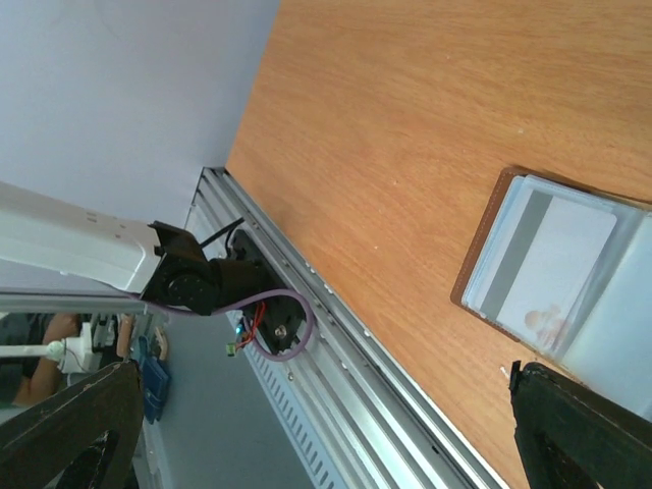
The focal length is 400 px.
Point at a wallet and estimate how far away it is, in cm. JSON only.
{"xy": [555, 272], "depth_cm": 23.4}
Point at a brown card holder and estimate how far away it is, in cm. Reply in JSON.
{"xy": [512, 172], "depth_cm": 26.7}
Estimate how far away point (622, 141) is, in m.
0.22
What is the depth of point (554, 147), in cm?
25.3
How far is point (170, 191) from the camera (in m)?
0.73
